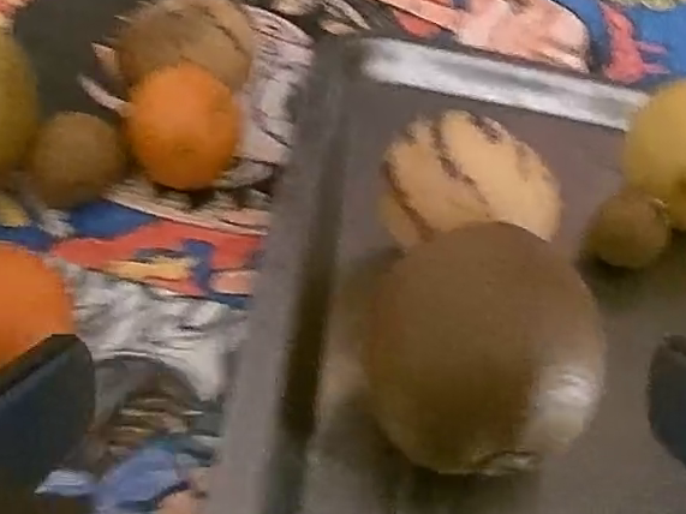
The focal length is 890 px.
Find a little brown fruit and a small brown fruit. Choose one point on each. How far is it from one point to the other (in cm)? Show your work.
Little brown fruit: pixel (77, 155), depth: about 24.2 cm
Small brown fruit: pixel (630, 229), depth: about 28.1 cm
Difference across the image: about 16.9 cm
Depth difference = 28.1 - 24.2 = 3.9 cm
Total distance = sqrt(difference across the image^2 + depth difference^2) = sqrt(16.9^2 + 3.9^2) = 17.3 cm
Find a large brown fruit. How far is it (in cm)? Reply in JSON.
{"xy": [485, 362], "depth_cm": 18.7}
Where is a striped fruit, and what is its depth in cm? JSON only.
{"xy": [185, 41], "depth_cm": 27.9}
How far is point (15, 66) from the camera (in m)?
0.229
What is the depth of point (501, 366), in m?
0.187
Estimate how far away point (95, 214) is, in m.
0.250
